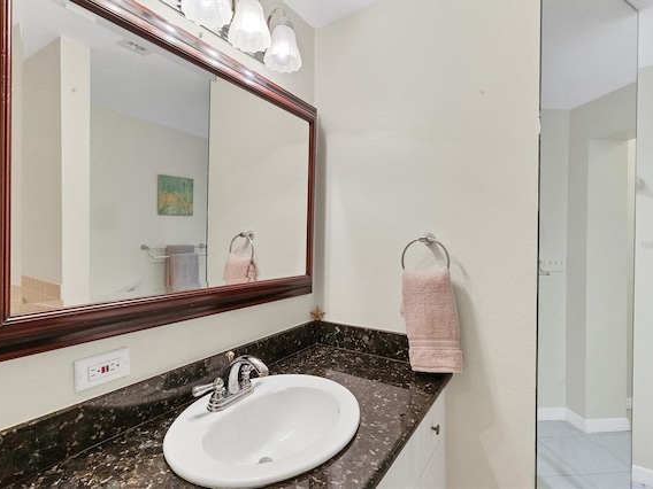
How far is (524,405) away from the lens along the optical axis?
124 centimetres

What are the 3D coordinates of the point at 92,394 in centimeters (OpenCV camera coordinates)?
(-59, 38, 82)

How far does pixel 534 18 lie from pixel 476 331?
46.1 inches

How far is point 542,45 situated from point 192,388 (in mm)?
1699

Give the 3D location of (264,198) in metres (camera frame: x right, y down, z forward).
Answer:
(-0.26, -0.20, 1.40)

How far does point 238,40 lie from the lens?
117 cm

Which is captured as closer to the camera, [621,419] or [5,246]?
[5,246]

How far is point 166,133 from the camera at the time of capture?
1.01 metres

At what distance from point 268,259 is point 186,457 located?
2.58 ft

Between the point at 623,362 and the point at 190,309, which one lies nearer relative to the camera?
the point at 190,309

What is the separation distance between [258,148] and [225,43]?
39 cm

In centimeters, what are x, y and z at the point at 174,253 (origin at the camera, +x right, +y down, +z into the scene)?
(-48, 3, 103)

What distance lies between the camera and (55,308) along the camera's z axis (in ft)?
2.44

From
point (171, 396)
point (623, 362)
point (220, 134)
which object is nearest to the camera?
point (171, 396)

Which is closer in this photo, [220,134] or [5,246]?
[5,246]

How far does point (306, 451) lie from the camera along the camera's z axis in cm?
80

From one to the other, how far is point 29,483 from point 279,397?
2.16 ft

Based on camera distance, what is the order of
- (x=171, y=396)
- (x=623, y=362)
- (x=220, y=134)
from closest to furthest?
(x=171, y=396) → (x=220, y=134) → (x=623, y=362)

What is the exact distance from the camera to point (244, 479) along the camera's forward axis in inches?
27.0

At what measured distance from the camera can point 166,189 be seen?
1.00m

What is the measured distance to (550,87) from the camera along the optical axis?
1251 millimetres

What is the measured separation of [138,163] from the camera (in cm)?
93

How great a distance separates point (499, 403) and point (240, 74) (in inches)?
62.0
